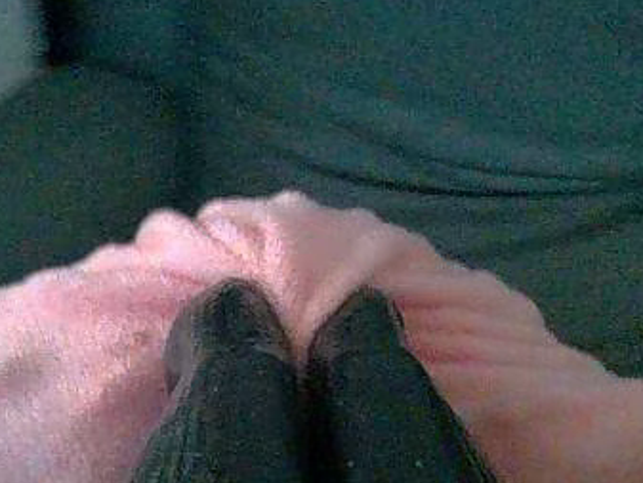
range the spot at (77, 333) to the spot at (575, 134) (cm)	56.3
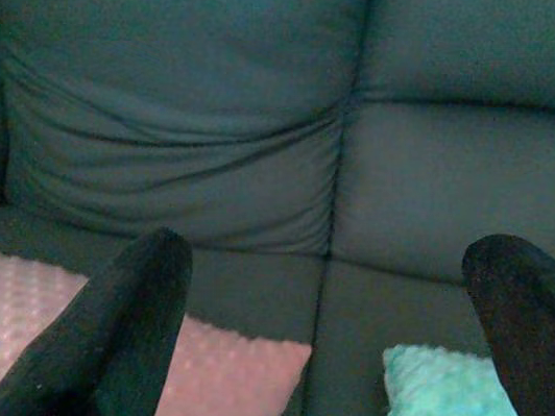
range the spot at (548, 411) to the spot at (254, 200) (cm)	51.2
